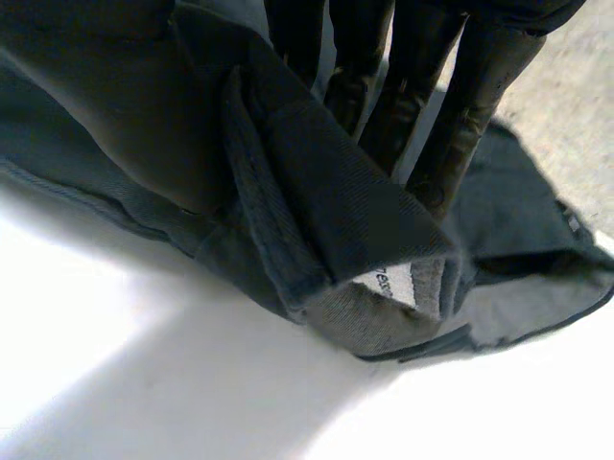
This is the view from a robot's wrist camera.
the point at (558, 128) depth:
562 mm
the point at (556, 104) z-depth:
555 mm
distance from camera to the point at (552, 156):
578 mm
